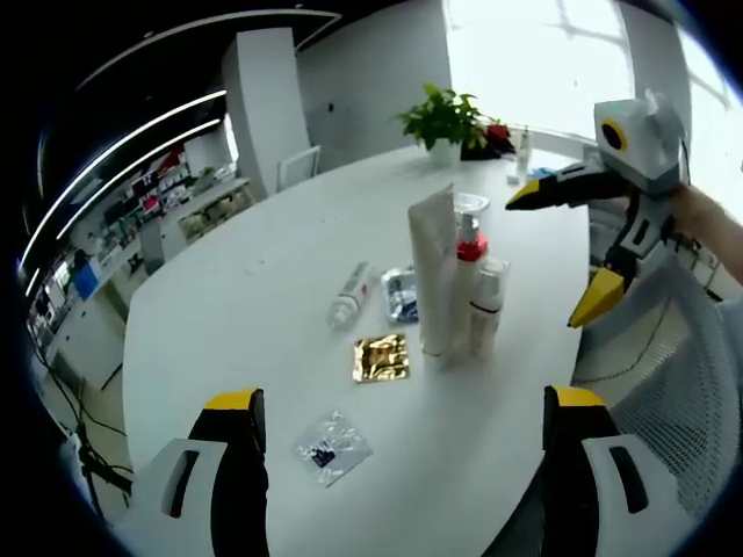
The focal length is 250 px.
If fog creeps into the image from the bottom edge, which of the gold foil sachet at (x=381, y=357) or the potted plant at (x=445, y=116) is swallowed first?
The gold foil sachet.
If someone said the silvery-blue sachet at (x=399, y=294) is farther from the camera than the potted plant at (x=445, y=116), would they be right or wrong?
Wrong.
